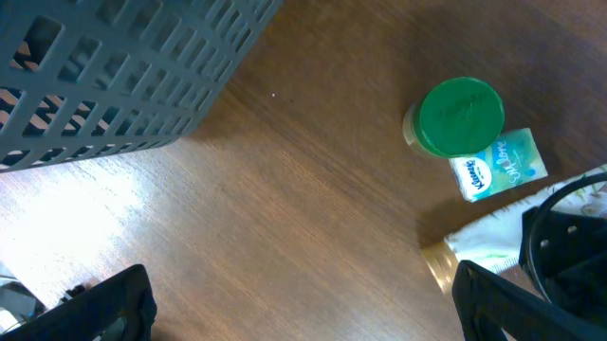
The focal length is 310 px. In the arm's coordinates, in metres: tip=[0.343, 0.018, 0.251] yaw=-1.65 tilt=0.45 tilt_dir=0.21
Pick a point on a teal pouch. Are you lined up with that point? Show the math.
Teal pouch: at (506, 166)
Going straight down, the gripper lands at: (335, 196)
Gap right in the picture ≈ 0.168 m
Gap up in the picture ≈ 0.036 m
Picture right, in the arm's axes = (cos(yaw), sin(yaw)) = (cos(-1.65), sin(-1.65)) = (-0.079, -0.997)
Picture up, in the arm's axes = (-sin(yaw), cos(yaw)) = (0.997, -0.079)
Move = gap right × picture right + gap up × picture up = 0.168 × (-0.079, -0.997) + 0.036 × (0.997, -0.079) = (0.023, -0.170) m
Goal = tip + move = (0.343, 0.018) + (0.023, -0.170) = (0.366, -0.152) m
Distance to move = √(0.023² + (-0.170)²) = 0.172 m
Lined up (within 0.02 m)? 0.172 ≥ 0.02, so no
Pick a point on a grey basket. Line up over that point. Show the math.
Grey basket: at (117, 70)
Going straight down, the gripper lands at: (335, 196)
Gap right in the picture ≈ -0.128 m
Gap up in the picture ≈ 0.092 m
Picture right, in the arm's axes = (cos(yaw), sin(yaw)) = (cos(-1.65), sin(-1.65)) = (-0.079, -0.997)
Picture up, in the arm's axes = (-sin(yaw), cos(yaw)) = (0.997, -0.079)
Move = gap right × picture right + gap up × picture up = -0.128 × (-0.079, -0.997) + 0.092 × (0.997, -0.079) = (0.102, 0.120) m
Goal = tip + move = (0.343, 0.018) + (0.102, 0.120) = (0.445, 0.138) m
Distance to move = √(0.102² + 0.120²) = 0.157 m
Lined up already (within 0.02 m)? 0.157 ≥ 0.02, so no
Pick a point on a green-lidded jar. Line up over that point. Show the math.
Green-lidded jar: at (453, 122)
Going straight down, the gripper lands at: (335, 196)
Gap right in the picture ≈ 0.100 m
Gap up in the picture ≈ 0.072 m
Picture right, in the arm's axes = (cos(yaw), sin(yaw)) = (cos(-1.65), sin(-1.65)) = (-0.079, -0.997)
Picture up, in the arm's axes = (-sin(yaw), cos(yaw)) = (0.997, -0.079)
Move = gap right × picture right + gap up × picture up = 0.100 × (-0.079, -0.997) + 0.072 × (0.997, -0.079) = (0.064, -0.105) m
Goal = tip + move = (0.343, 0.018) + (0.064, -0.105) = (0.407, -0.087) m
Distance to move = √(0.064² + (-0.105)²) = 0.123 m
Lined up already (within 0.02 m)? 0.123 ≥ 0.02, so no
